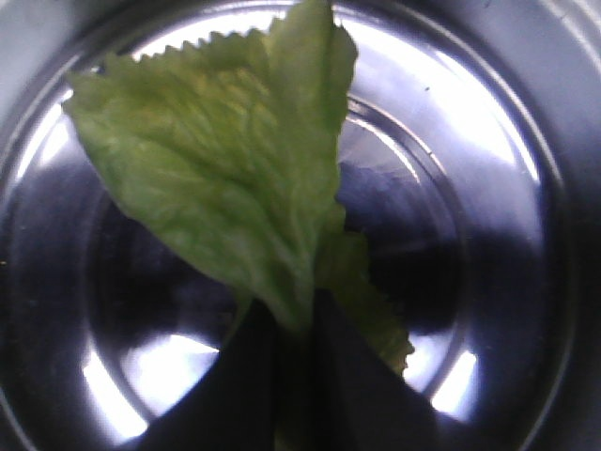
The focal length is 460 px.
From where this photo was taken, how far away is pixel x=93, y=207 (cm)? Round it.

14

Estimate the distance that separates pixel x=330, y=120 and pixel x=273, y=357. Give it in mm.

51

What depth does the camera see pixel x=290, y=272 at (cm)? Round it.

10

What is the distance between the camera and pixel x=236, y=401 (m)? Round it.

0.07

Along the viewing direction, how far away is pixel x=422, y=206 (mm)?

137

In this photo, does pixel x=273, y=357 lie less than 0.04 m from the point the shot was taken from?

nope

